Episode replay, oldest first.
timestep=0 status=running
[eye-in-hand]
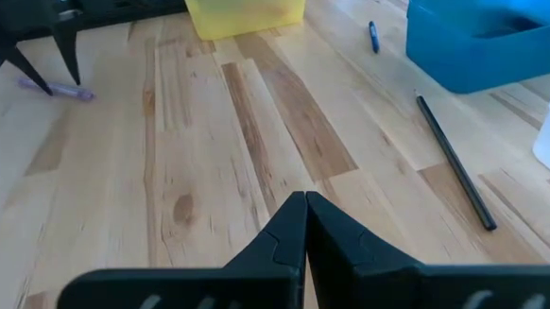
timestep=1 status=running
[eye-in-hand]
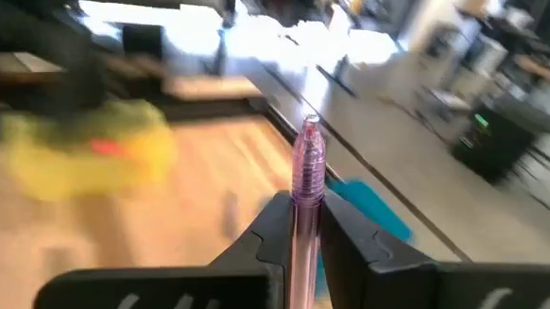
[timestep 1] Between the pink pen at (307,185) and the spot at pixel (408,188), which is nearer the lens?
pink pen at (307,185)
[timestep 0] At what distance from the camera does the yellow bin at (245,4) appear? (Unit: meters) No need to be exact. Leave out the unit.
0.44
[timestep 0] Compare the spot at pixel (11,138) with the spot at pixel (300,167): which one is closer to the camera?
spot at pixel (300,167)
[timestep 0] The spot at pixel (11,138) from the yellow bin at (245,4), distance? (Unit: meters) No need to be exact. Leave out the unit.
0.33
